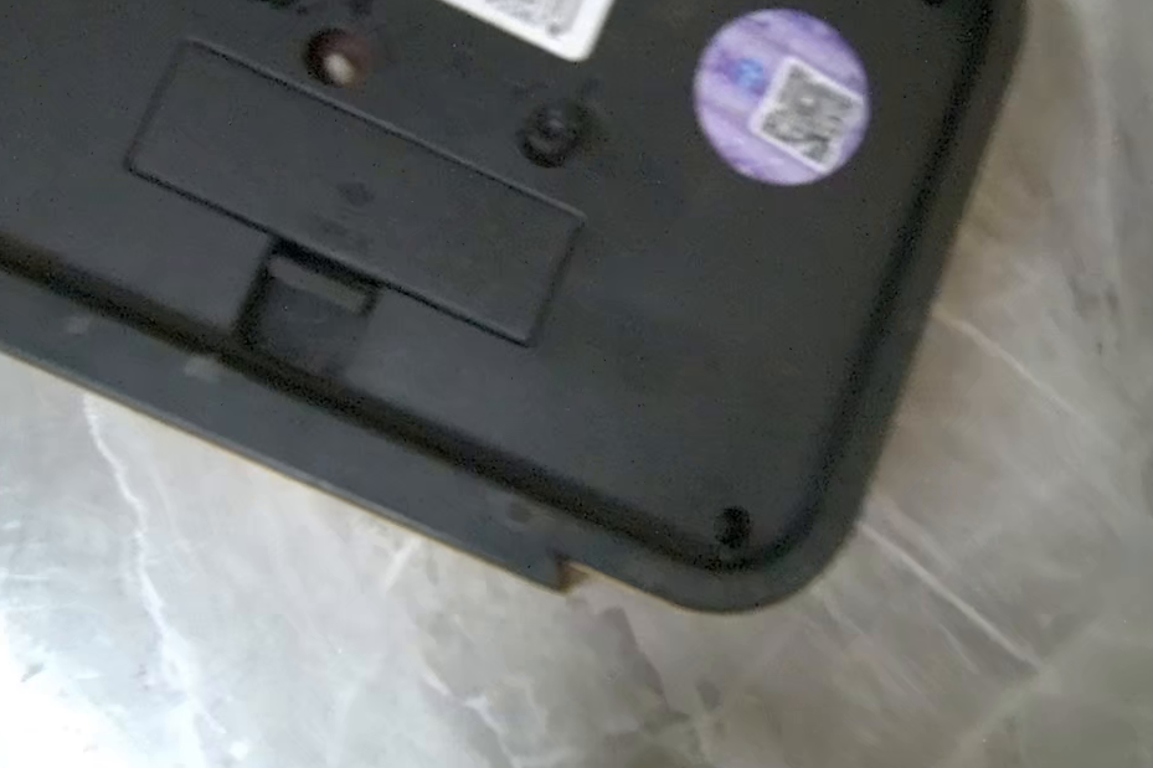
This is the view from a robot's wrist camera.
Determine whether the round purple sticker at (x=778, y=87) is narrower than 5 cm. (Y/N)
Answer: Y
